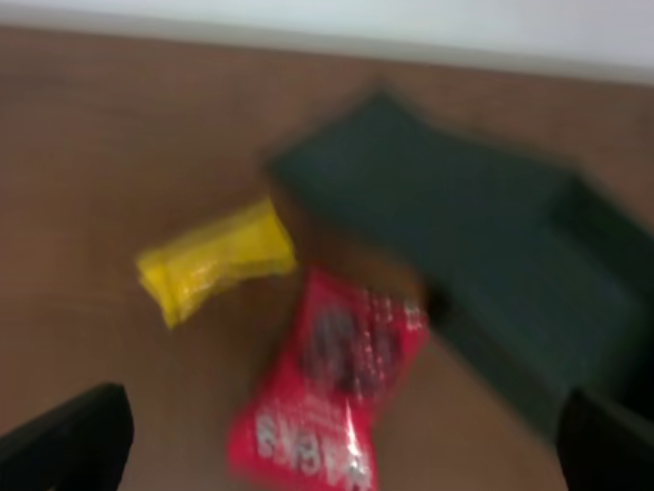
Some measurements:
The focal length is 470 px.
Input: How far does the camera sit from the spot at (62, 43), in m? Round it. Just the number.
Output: 0.51
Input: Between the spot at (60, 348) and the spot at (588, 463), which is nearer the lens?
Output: spot at (588, 463)
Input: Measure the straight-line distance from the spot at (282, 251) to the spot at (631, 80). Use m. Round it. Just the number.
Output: 0.55
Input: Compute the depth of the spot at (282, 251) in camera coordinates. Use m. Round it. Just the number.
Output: 0.42
